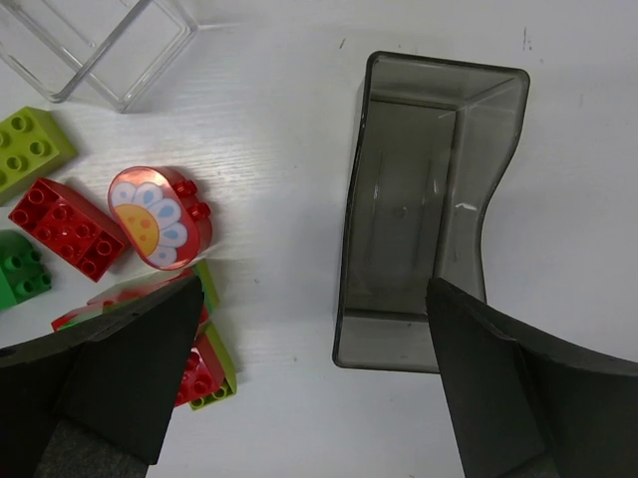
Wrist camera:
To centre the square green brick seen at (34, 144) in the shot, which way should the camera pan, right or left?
left

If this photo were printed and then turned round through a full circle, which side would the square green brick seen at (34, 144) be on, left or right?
left

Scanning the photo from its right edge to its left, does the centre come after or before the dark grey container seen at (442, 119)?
after

